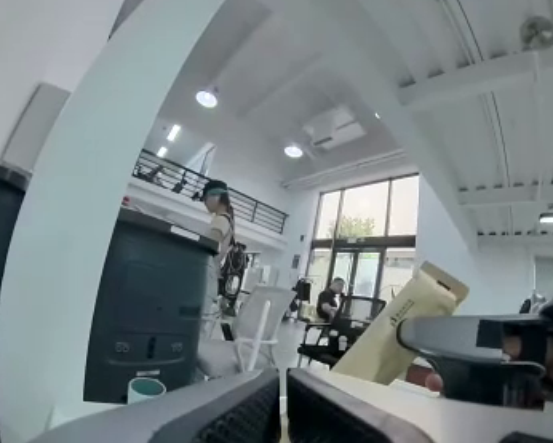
### Less than 7 m between the lens and the surface at (317, 85)?
[A] Yes [B] No
A

### Given the surface at (250, 192) and the surface at (198, 109), return the one closer to the camera.
[A] the surface at (250, 192) [B] the surface at (198, 109)
B

### Less than 3 m between the lens and the surface at (163, 183)?
[A] No [B] Yes
A

### Distance, the packet at (408, 314) to the surface at (198, 109)?
[A] 3.5 m [B] 6.6 m
B

### If I drew a straight line from the surface at (320, 413) to the surface at (250, 192), how long would it be?
[A] 11.1 m [B] 6.8 m [C] 4.2 m
B

### Find the depth of the surface at (409, 375).
[A] 3.4 m [B] 13.3 m [C] 6.7 m [D] 1.7 m
D

### So how far is the surface at (163, 183) from the surface at (317, 85)?
[A] 4.2 m [B] 2.0 m [C] 2.9 m [D] 1.4 m
A

